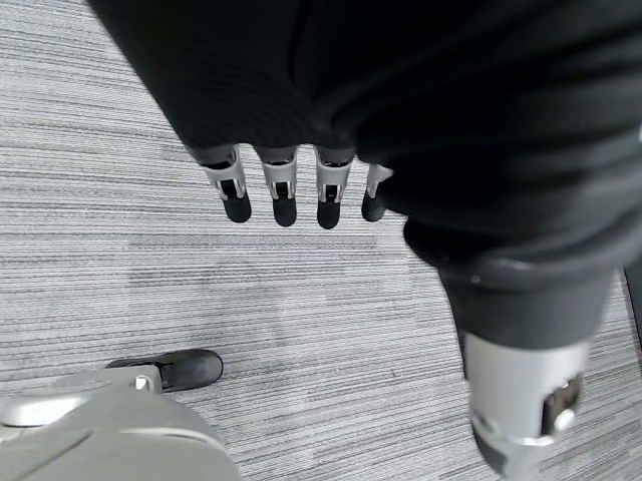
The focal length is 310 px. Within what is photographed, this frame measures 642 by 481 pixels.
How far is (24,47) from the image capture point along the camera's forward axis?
1.760 feet

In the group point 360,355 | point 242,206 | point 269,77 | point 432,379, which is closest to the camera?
point 269,77

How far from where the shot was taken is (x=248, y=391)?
582 millimetres

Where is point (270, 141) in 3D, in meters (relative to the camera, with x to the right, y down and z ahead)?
(-0.017, -0.034, 0.092)

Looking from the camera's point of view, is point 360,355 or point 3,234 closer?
point 3,234

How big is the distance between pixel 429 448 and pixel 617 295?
35.03 inches

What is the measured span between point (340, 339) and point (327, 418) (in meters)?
0.155

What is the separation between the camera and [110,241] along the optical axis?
0.539 m

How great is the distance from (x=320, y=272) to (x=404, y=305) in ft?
0.733

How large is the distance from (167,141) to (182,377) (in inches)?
16.89

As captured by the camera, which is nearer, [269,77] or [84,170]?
[269,77]

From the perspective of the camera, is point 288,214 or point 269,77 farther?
point 288,214

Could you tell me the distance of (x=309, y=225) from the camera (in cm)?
68.0

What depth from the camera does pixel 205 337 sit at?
22.39 inches

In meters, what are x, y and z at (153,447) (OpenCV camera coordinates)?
(-0.093, 0.102, 0.169)

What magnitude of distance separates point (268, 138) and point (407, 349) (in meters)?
0.706

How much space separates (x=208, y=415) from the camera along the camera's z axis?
55.2cm

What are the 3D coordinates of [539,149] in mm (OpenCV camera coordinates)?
(33, -17, 49)

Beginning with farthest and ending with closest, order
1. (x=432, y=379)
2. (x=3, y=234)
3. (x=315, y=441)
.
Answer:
(x=432, y=379), (x=315, y=441), (x=3, y=234)

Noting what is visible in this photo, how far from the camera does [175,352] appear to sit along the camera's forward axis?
53.9 cm

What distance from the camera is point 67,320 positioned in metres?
0.500

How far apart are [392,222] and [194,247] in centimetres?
44.9

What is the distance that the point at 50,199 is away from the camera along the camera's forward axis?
51.7 cm
